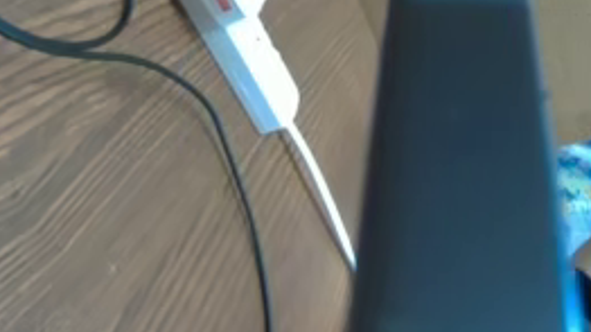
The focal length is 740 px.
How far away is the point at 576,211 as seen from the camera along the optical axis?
1011 mm

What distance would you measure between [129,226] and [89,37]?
11.9 cm

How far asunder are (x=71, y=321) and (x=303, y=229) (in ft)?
0.924

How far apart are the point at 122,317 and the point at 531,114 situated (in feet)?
1.314

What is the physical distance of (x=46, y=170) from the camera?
16.23 inches

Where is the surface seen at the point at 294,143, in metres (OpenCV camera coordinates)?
(0.001, -0.021, 0.676)

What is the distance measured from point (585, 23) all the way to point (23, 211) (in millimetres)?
719

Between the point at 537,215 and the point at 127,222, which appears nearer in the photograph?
the point at 537,215

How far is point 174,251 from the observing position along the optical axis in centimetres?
48.8

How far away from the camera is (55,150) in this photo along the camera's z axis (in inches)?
16.55

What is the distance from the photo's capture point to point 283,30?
2.369 feet

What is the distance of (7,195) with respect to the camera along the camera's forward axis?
38.6 centimetres

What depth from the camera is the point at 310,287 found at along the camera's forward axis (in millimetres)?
634

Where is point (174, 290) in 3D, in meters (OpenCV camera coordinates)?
(-0.074, 0.077, 0.478)

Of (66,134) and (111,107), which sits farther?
(111,107)

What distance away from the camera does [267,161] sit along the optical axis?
0.626 m

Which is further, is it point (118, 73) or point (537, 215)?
point (118, 73)

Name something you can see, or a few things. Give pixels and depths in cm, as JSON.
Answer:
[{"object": "phone", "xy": [452, 184], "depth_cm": 5.6}]
